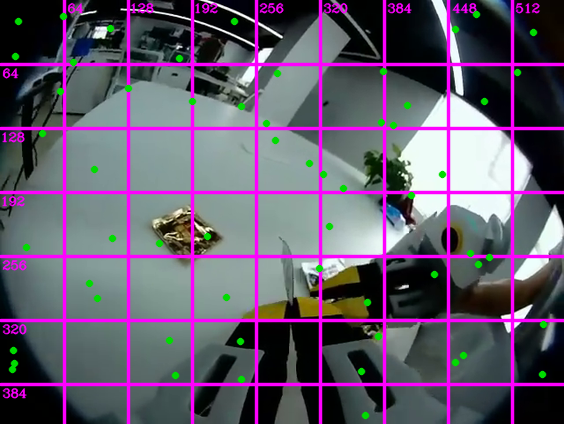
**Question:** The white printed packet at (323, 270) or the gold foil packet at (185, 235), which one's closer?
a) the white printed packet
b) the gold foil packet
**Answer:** b) the gold foil packet

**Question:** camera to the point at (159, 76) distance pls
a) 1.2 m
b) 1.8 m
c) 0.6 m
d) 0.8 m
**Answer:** a) 1.2 m

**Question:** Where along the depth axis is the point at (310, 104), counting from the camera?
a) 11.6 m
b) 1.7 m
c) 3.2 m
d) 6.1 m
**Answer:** c) 3.2 m

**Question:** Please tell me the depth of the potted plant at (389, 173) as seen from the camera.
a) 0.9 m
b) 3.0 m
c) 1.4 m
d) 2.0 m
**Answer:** a) 0.9 m

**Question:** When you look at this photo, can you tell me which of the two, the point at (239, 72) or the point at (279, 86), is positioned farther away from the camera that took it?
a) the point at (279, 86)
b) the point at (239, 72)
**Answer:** b) the point at (239, 72)

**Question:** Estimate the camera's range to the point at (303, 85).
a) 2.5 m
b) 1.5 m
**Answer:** a) 2.5 m

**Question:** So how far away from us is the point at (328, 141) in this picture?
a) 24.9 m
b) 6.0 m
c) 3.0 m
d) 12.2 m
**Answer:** c) 3.0 m

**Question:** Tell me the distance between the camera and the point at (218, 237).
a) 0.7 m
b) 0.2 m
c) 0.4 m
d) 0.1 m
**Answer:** b) 0.2 m

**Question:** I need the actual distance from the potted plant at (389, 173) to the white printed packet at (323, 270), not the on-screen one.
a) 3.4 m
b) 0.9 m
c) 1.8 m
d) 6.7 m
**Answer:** b) 0.9 m

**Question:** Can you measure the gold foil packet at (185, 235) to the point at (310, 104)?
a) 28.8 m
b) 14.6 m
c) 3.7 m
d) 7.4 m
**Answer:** c) 3.7 m

